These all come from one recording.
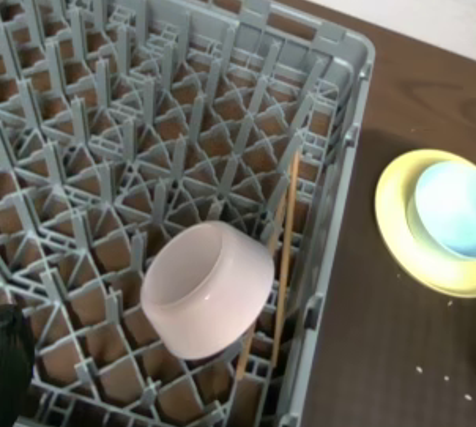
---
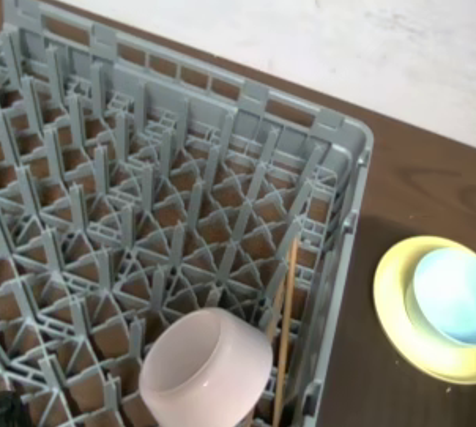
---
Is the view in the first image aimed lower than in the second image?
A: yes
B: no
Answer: A
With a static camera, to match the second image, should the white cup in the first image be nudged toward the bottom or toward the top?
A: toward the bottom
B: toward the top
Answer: A
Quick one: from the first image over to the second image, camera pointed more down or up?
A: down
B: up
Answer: B
